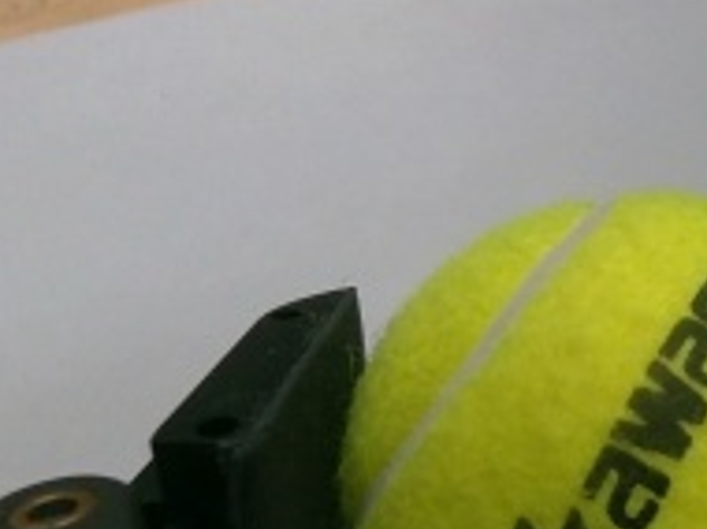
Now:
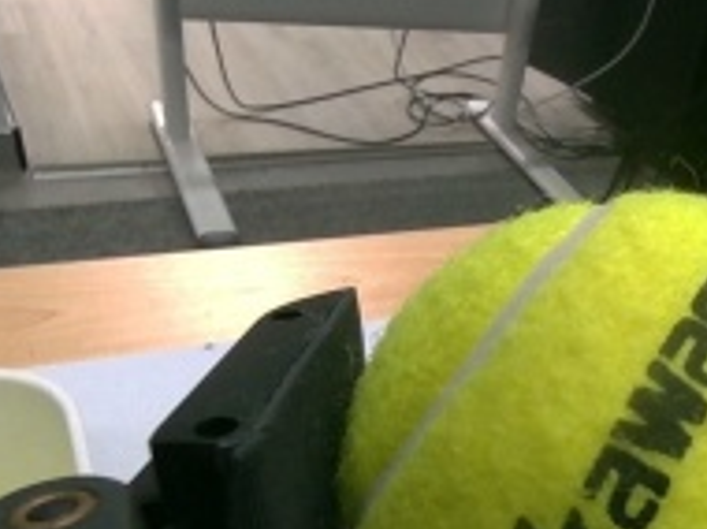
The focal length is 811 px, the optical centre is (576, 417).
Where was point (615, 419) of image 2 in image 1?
moved
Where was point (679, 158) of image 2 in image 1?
out of view
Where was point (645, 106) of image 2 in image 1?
out of view
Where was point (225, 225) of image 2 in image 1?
out of view
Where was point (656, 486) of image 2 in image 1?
moved
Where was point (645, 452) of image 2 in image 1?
moved
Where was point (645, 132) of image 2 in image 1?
out of view
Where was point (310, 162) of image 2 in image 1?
out of view
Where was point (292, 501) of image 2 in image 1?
on the gripper
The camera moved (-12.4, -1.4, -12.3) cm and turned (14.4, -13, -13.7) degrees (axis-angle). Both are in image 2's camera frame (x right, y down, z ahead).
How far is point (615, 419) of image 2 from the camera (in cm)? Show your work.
Same point in image 1: it moved, so can't triangulate
Depth by eye ≈ 7.5 cm
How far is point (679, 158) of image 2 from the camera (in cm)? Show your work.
Same point in image 1: out of view, so can't triangulate
Depth by eye ≈ 199.7 cm
